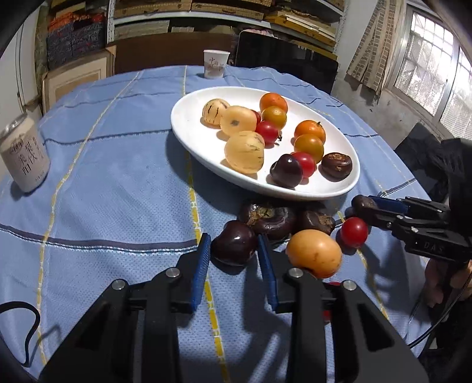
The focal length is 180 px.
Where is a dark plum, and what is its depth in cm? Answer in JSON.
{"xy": [234, 242], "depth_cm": 11.7}
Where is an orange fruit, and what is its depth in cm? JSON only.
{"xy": [314, 253], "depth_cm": 10.6}
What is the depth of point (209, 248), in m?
0.118
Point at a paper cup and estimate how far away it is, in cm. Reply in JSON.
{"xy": [216, 64], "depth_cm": 39.5}
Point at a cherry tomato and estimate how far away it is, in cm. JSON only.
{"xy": [354, 231], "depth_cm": 13.8}
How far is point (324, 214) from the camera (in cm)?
15.0
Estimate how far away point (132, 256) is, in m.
0.116
